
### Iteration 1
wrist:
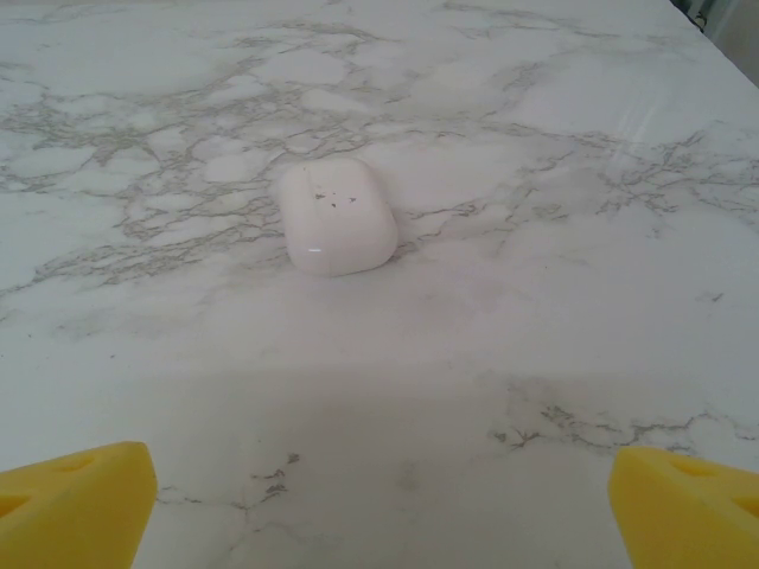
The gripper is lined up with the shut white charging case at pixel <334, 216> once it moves 20 mm to the left and 17 mm up.

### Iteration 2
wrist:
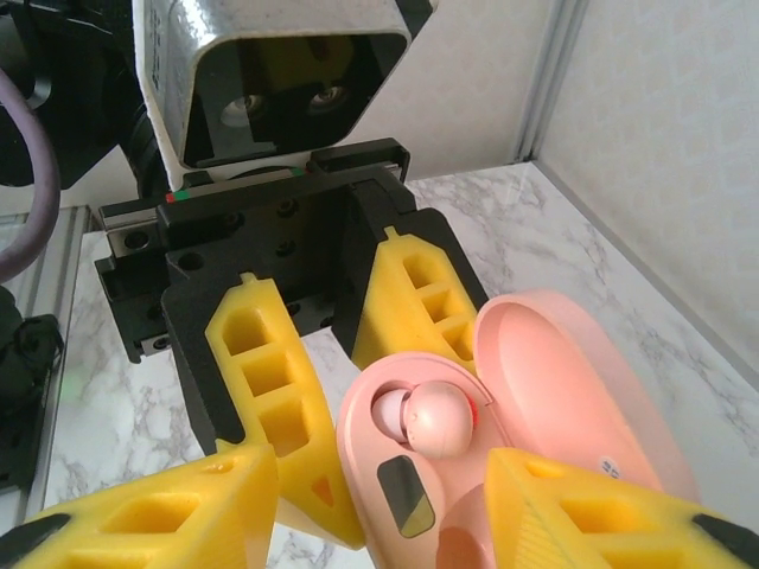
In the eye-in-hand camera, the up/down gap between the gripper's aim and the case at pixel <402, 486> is 10 mm down.
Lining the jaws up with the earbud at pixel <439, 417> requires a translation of 12 mm to the right and 2 mm up.

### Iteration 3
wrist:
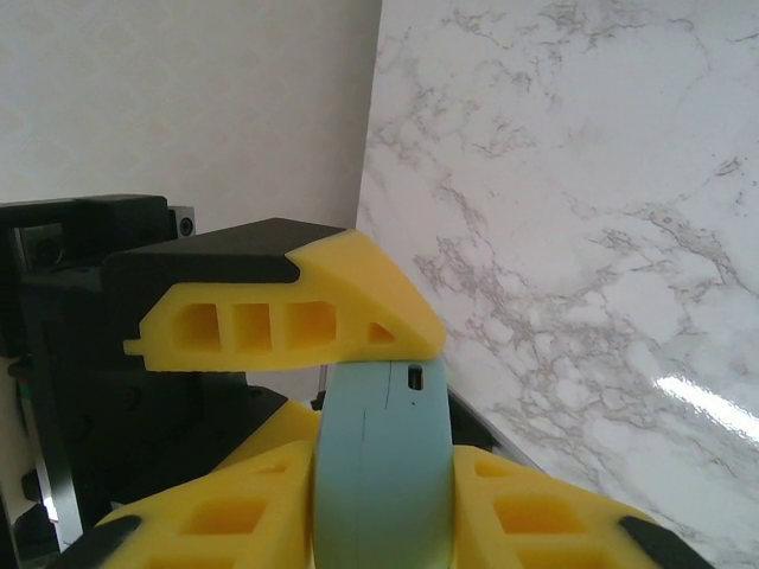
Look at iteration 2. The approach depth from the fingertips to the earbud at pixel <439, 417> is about 11 mm.
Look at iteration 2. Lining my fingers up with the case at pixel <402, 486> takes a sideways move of 4 mm to the right.
